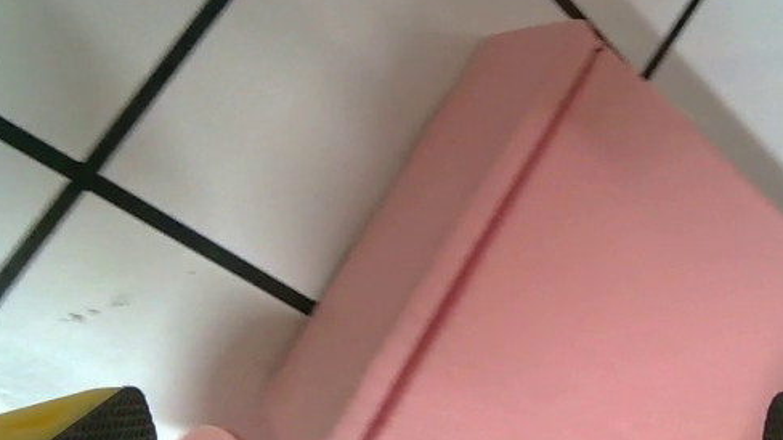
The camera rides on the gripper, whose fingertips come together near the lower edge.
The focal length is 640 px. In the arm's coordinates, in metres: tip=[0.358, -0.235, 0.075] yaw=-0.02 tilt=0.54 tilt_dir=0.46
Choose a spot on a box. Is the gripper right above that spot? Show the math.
Box: at (581, 330)
Going straight down, the gripper lands at: (377, 333)
Offset right in the image ≈ 0.044 m
Offset up in the image ≈ -0.006 m
Image right, in the arm's axes = (cos(yaw), sin(yaw)) = (cos(-0.02), sin(-0.02)) = (1.000, -0.020)
Image up, in the arm's axes = (-sin(yaw), cos(yaw)) = (0.020, 1.000)
Move = offset right × image right + offset up × image up = 0.044 × (1.000, -0.020) + (-0.006) × (0.020, 1.000) = (0.044, -0.007) m
New position = tip + move = (0.358, -0.235) + (0.044, -0.007) = (0.402, -0.242) m
Length of the move = √(0.044² + (-0.007)²) = 0.045 m
Lined up (within 0.02 m)? 0.045 ≥ 0.02, so no
